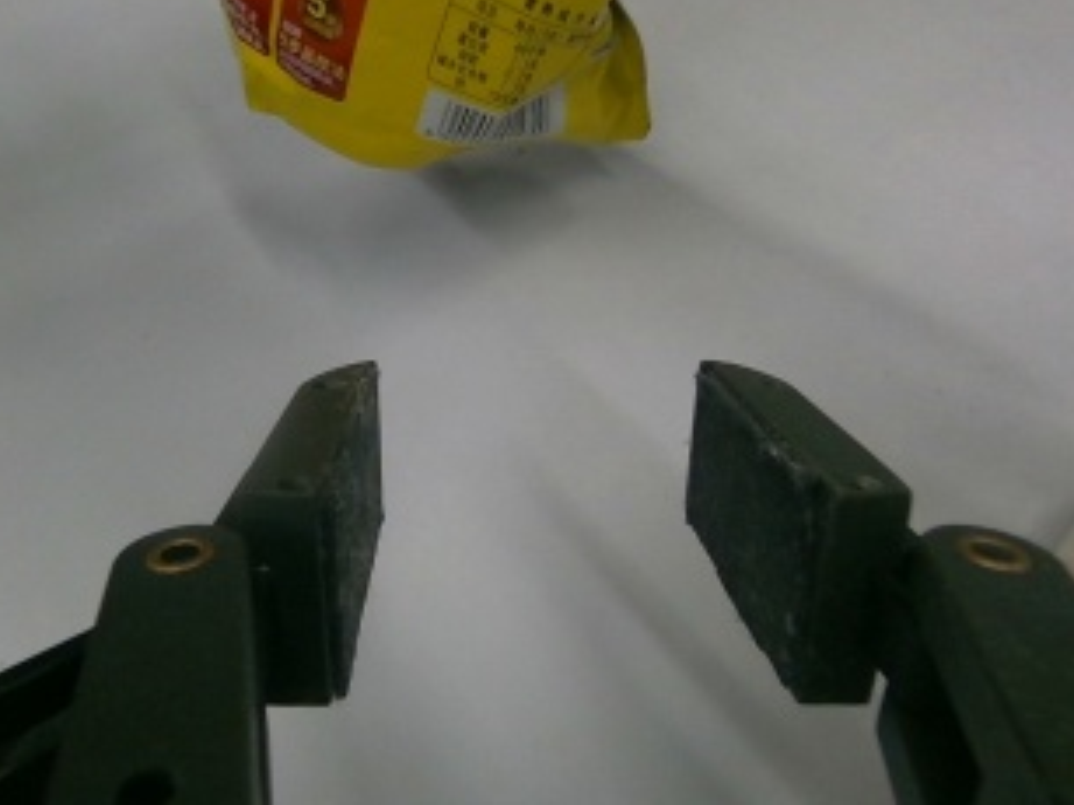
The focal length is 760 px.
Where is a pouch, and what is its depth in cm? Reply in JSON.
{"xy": [439, 54], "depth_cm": 14.9}
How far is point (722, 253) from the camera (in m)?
0.182
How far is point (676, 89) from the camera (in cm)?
21.7
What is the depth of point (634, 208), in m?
0.196
